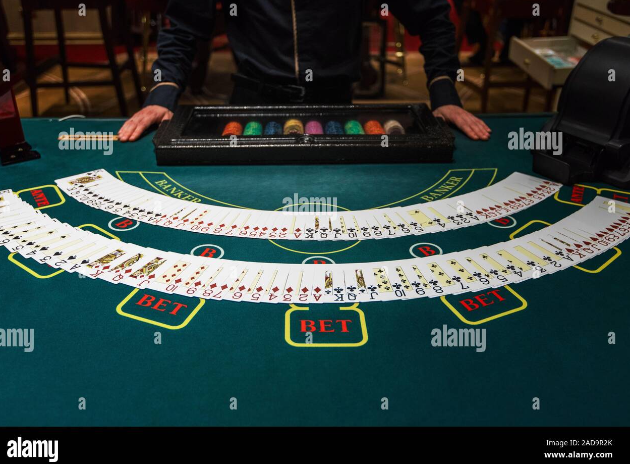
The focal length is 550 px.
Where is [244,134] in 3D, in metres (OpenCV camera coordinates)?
(-0.23, -0.31, 1.78)

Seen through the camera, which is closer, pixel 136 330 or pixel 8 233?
pixel 136 330

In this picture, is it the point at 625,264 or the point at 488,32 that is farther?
the point at 488,32

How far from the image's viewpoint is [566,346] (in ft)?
3.22

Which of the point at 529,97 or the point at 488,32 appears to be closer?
the point at 488,32

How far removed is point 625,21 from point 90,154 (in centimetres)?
383

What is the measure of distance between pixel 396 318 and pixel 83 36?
8031mm

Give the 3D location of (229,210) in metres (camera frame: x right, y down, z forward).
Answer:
(-0.22, -0.06, 1.45)

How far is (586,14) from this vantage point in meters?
4.54

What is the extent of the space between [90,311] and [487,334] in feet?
2.48

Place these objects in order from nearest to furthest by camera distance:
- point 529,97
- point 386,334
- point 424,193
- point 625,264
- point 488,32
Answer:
1. point 386,334
2. point 625,264
3. point 424,193
4. point 488,32
5. point 529,97

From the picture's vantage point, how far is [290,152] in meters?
1.68

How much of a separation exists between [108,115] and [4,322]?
431 centimetres

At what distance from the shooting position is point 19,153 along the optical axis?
5.73 ft

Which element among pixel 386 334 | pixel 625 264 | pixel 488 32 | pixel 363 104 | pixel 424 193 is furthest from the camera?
pixel 488 32

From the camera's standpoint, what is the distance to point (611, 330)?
40.1 inches

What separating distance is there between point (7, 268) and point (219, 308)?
0.52 meters

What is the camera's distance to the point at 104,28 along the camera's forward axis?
4274 mm

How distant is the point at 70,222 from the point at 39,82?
17.5ft

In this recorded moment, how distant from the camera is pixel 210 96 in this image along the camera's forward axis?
557 cm

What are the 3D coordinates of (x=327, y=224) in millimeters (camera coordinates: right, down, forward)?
(30, -18, 1383)

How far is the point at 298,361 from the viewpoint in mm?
950

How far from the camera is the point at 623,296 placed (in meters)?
1.12
